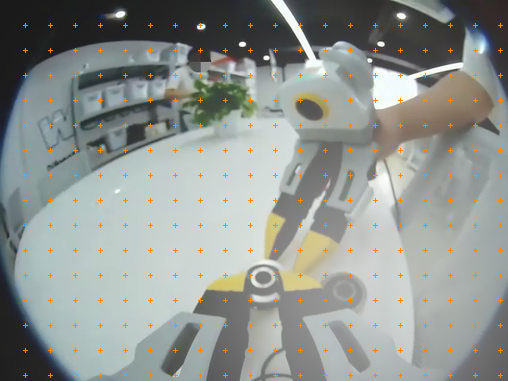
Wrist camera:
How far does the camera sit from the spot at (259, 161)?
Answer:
Somewhere near 16.3 in.
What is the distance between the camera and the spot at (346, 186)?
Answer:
Approximately 4.6 in.
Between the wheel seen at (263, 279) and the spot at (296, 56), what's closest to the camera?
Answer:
Closer: the wheel seen at (263, 279)
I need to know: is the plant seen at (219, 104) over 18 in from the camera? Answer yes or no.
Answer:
Yes
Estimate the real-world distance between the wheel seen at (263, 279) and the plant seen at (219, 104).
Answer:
They're about 28.5 in apart.
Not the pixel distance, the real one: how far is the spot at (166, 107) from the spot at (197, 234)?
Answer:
My estimate is 117.4 in.
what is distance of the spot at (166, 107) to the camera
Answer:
89.4 in from the camera.
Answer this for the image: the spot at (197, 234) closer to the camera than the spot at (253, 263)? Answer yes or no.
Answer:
No
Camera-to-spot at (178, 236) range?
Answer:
Depth: 7.5 in.
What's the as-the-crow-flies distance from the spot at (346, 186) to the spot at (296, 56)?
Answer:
Around 223.5 in.
